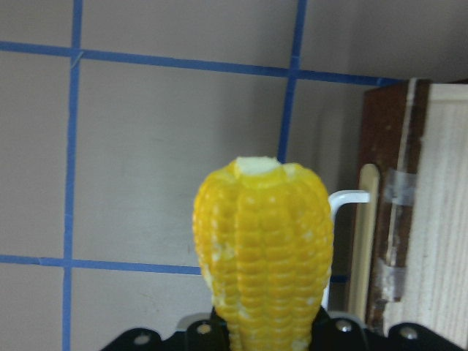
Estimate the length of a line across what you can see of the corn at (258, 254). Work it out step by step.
Actual size ≈ 4.5 cm
Edges: (197, 254), (332, 254)
Size in pixels = 332 - 197 = 135 px
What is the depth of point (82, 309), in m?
0.416
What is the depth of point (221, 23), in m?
0.378
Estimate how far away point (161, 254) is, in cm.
41.2
